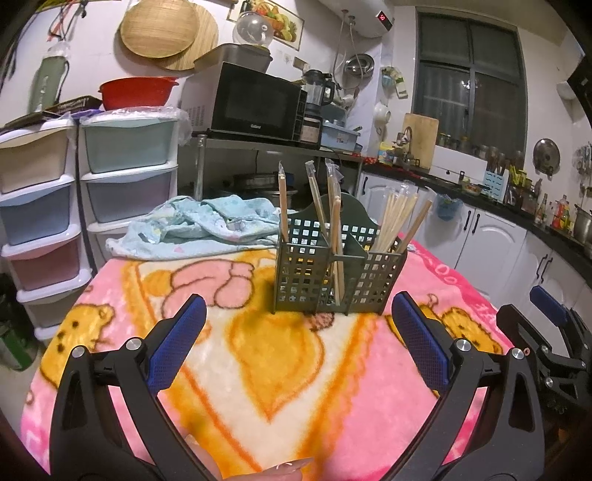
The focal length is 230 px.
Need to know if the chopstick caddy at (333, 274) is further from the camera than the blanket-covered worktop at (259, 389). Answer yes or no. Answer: yes
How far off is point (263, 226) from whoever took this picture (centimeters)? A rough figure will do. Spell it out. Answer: forty-nine centimetres
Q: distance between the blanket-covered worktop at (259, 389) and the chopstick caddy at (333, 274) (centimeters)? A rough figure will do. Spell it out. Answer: seventeen centimetres
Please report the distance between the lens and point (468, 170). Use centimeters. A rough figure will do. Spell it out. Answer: one hundred forty-two centimetres
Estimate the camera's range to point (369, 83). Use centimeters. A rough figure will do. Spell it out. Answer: one hundred fifty-three centimetres
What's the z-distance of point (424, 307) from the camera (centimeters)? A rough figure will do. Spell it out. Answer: thirty-four centimetres
